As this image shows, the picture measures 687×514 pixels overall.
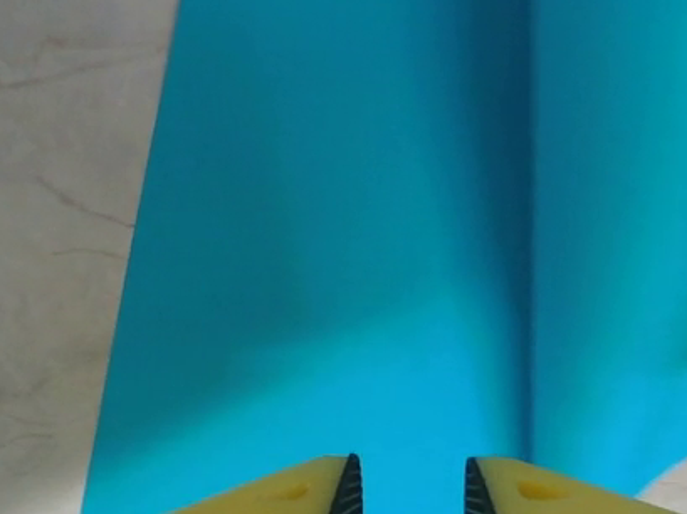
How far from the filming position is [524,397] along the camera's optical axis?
137mm

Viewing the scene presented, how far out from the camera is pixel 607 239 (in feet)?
0.36

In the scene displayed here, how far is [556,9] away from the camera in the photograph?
4.15 inches

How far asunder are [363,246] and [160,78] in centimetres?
4.1

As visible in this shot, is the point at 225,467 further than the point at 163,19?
Yes

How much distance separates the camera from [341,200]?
0.347 ft

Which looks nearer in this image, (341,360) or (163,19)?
(163,19)

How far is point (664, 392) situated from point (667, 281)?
0.080 ft

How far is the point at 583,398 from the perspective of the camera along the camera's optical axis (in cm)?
12.2

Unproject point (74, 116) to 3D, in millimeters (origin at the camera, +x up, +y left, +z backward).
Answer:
(18, 34, -86)

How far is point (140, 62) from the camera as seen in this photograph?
0.09 meters

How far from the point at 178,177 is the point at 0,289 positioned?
0.03m

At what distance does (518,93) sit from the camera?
0.11m

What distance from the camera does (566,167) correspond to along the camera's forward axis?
0.365 ft

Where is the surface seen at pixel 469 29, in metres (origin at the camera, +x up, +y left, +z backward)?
(0.037, -0.021, -0.105)

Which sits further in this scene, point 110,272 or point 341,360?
point 341,360

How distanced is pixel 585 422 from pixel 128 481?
0.268 feet

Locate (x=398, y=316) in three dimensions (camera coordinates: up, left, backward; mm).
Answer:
(-11, -10, -117)

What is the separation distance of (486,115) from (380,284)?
35 millimetres

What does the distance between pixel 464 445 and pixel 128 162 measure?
86 mm

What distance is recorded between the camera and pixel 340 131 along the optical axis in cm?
10.2
